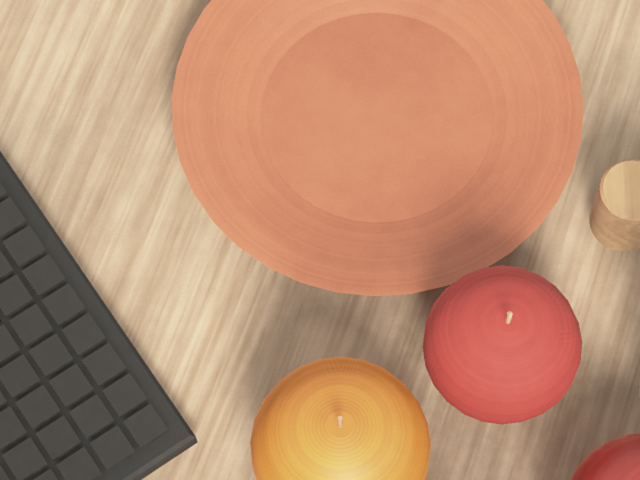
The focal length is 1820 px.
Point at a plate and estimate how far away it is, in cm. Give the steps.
Pixel: (377, 134)
Endpoints: (177, 148), (578, 148)
Apparent size = 578 - 177 = 401 px
Real size ≈ 20.5 cm
Depth = focal length * real size / apparent size = 1820 * 20.5 / 401 = 93.0 cm
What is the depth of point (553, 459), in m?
0.888
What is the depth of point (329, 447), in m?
0.813
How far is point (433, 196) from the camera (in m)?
0.936
